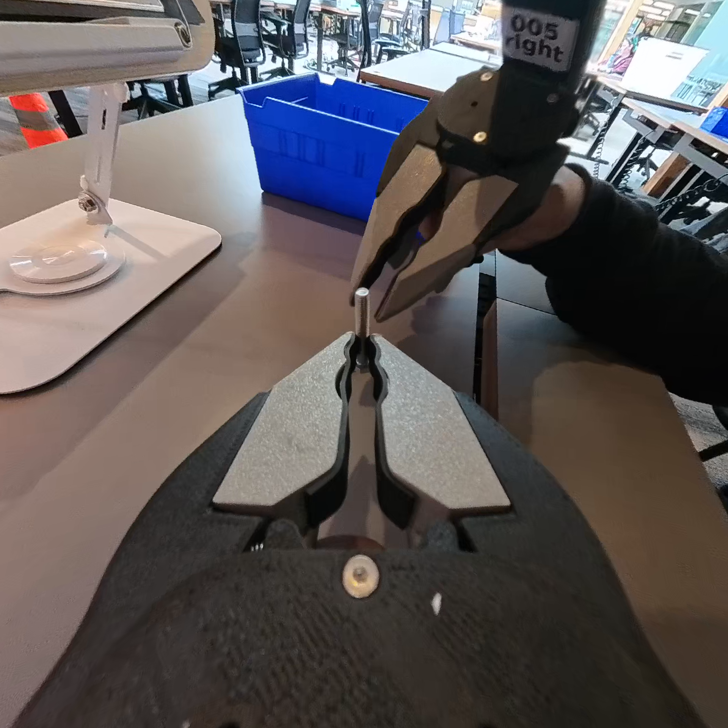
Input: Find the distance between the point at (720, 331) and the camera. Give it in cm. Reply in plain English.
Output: The distance between the lens and the point at (720, 331) is 25.1 cm.
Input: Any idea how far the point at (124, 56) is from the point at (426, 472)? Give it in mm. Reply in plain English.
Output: The real-world distance between the point at (124, 56) and the point at (426, 472) is approximately 273 mm.
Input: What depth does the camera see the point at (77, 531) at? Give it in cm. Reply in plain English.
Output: The depth of the point at (77, 531) is 14.8 cm.
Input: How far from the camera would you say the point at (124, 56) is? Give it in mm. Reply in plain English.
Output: The distance from the camera to the point at (124, 56) is 175 mm.
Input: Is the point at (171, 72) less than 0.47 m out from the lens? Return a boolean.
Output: true
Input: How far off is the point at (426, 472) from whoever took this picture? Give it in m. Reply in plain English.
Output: In this image, the depth of the point at (426, 472) is roughly 0.071 m.
